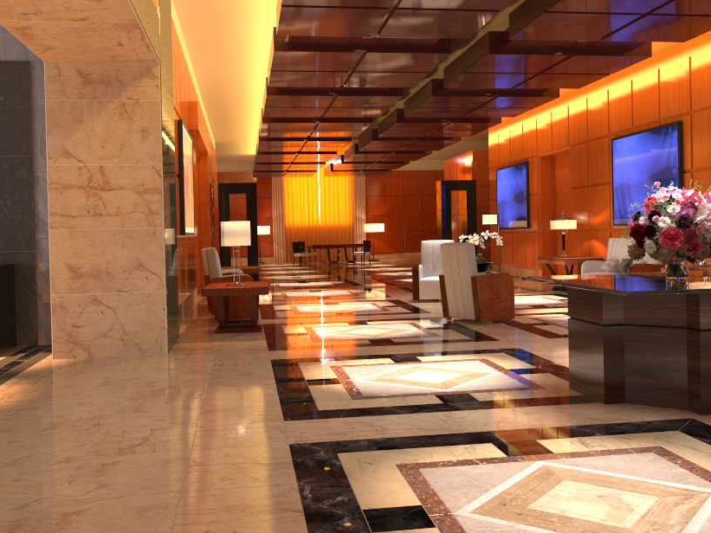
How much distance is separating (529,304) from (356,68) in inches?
168

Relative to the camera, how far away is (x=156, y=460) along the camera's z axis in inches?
150

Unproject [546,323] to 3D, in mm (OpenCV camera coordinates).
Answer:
(2232, 663, 8992)

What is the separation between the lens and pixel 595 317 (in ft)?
15.9

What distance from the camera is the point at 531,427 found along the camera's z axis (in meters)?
4.26

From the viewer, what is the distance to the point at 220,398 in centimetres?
523

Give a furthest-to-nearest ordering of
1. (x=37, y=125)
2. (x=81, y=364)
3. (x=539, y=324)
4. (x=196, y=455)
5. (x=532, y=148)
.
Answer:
1. (x=532, y=148)
2. (x=539, y=324)
3. (x=37, y=125)
4. (x=81, y=364)
5. (x=196, y=455)

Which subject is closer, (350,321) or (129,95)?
(129,95)

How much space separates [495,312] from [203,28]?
19.8 ft

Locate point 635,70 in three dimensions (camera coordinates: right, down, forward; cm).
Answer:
(440, -308, 1194)

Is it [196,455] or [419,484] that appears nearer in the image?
[419,484]

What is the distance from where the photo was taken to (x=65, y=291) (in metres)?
7.11

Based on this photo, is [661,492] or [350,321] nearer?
[661,492]

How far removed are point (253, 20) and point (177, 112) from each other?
82.5 inches

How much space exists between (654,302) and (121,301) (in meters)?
4.73

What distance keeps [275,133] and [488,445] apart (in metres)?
13.2

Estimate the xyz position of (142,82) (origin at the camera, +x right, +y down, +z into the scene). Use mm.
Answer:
(-1989, -1719, 7136)

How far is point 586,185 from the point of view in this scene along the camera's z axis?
45.2 ft

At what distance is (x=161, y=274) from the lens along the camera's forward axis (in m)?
7.23

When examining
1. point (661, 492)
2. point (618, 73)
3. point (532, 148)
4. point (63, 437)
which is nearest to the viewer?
point (661, 492)

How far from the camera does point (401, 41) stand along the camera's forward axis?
9040mm

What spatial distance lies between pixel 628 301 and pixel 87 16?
427 centimetres

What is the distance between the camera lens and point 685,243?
4861mm
